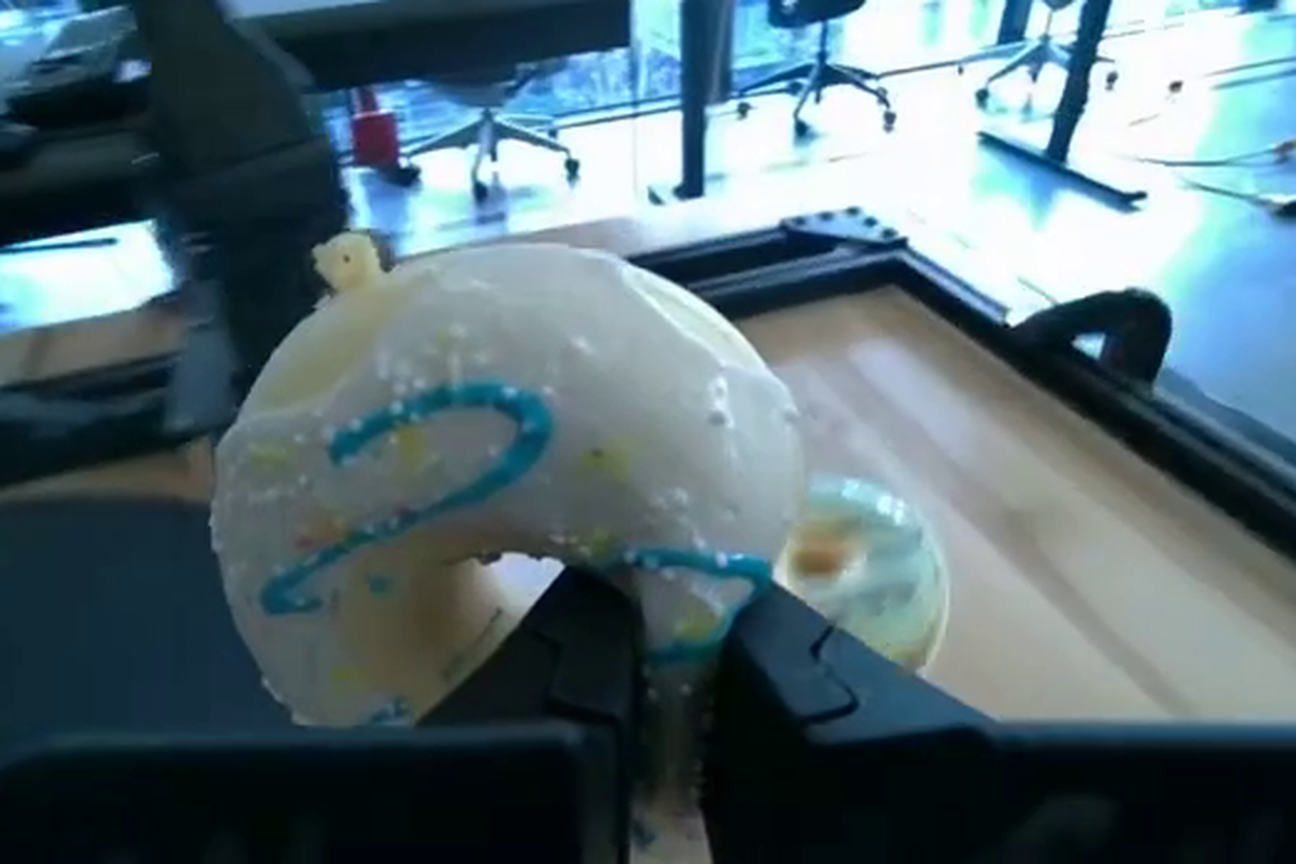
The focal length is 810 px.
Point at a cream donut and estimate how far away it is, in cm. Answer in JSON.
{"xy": [507, 502], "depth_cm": 8.3}
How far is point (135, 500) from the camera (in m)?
0.394
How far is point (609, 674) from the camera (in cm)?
6.6
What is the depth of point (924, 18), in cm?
367.7
